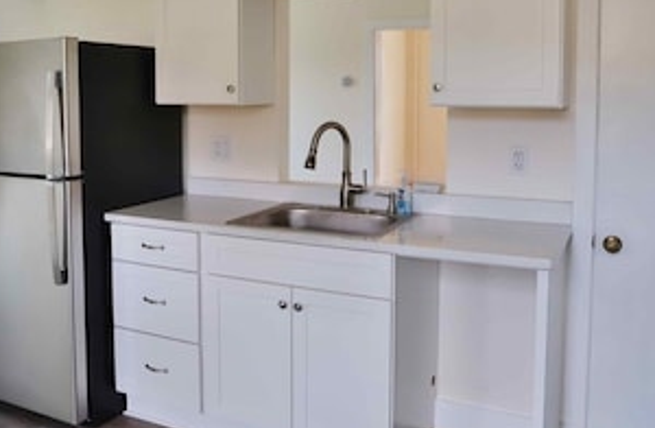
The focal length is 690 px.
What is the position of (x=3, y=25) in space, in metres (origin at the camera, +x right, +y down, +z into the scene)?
(-3.20, -1.85, 6.32)

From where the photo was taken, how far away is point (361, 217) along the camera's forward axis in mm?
2912

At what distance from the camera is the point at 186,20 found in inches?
116

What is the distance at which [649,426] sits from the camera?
2792mm

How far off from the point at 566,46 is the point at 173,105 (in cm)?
177

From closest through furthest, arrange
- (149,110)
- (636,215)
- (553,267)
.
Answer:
(553,267)
(636,215)
(149,110)

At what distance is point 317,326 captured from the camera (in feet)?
8.39

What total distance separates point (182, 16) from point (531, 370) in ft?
6.73

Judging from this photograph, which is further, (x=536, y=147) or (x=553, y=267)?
(x=536, y=147)

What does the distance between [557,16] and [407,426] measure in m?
1.56

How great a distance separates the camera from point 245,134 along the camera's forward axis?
129 inches

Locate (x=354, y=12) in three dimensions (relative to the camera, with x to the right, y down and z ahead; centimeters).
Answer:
(12, -89, 299)

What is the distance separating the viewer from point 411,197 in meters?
2.93

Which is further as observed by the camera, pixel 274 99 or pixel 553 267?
pixel 274 99

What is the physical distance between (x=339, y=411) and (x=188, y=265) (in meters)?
0.79

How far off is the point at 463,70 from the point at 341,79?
2.34 ft

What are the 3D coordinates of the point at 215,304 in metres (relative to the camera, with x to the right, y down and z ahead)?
(-0.45, 0.35, 2.73)

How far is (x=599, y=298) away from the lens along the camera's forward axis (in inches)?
109

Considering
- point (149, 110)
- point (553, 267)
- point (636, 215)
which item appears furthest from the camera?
point (149, 110)

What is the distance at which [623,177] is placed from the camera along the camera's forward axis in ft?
8.76

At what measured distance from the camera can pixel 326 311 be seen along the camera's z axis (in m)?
2.53

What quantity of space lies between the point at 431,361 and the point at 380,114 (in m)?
1.04
